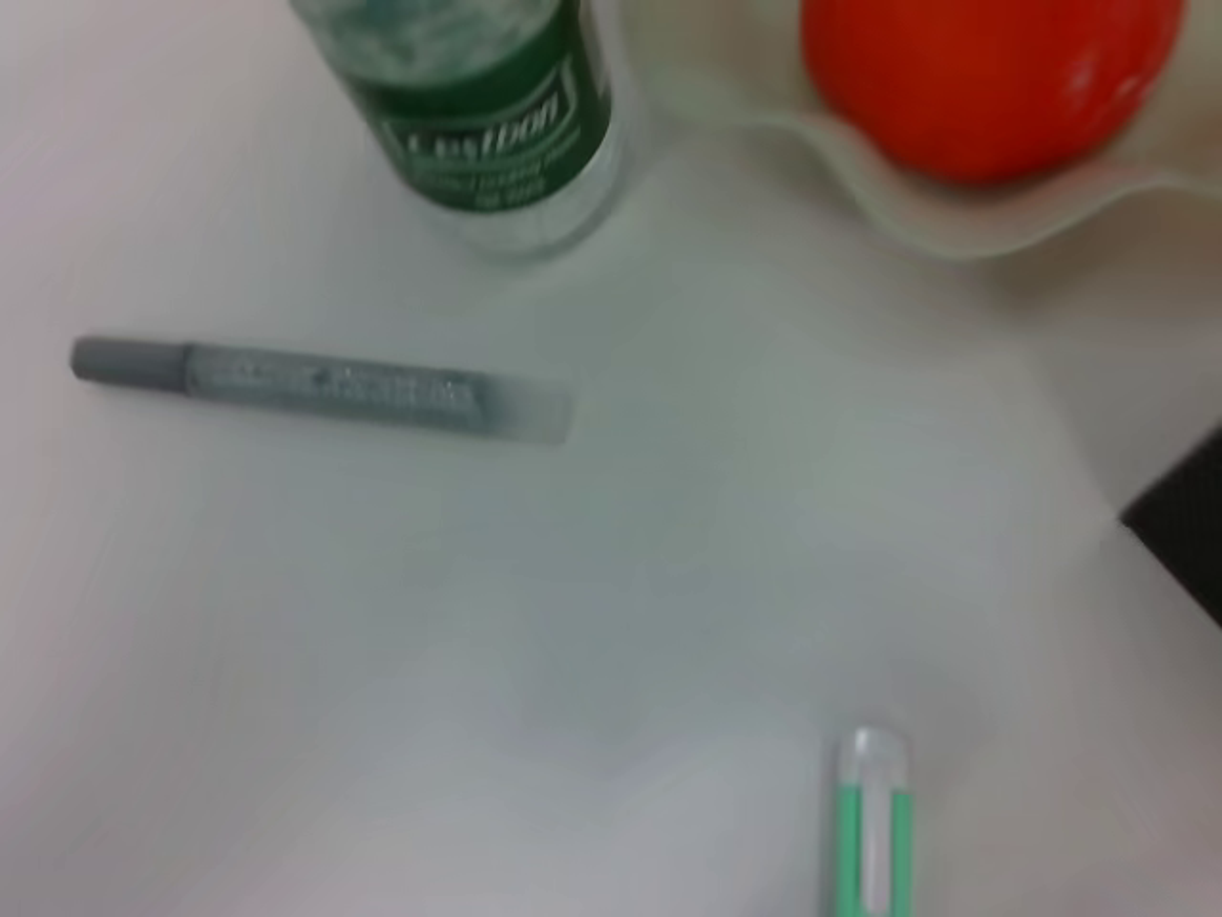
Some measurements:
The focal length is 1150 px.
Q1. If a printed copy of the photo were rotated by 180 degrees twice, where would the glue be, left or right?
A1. left

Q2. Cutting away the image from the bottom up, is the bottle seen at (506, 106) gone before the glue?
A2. no

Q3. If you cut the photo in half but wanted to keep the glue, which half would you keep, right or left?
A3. left

